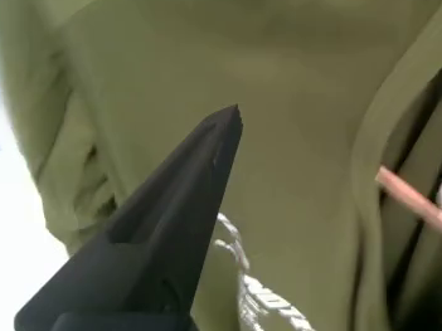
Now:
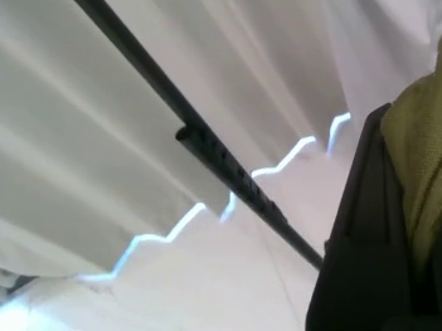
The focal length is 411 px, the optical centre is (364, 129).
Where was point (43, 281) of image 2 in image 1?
out of view
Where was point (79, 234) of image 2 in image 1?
out of view
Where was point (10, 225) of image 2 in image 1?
out of view
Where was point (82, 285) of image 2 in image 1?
out of view
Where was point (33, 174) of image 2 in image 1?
out of view
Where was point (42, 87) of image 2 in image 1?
out of view
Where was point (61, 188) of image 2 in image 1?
out of view
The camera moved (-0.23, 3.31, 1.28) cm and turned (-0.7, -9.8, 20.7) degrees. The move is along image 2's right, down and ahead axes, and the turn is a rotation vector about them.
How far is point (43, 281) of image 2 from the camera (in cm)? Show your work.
Same point in image 1: out of view, so can't triangulate
Depth ≈ 137.8 cm
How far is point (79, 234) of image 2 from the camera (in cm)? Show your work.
Same point in image 1: out of view, so can't triangulate
Depth ≈ 122.9 cm
